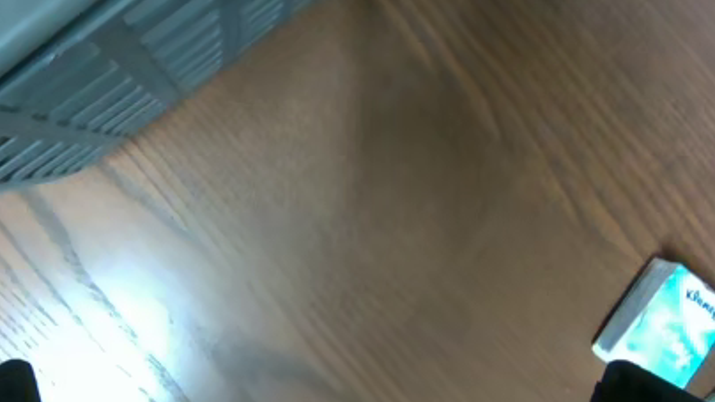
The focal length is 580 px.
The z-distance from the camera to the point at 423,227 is 36.6 centimeters.
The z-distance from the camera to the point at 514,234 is 37.7 centimeters.
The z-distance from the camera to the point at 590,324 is 38.6 centimeters.
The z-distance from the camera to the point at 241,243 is 34.7 centimeters.
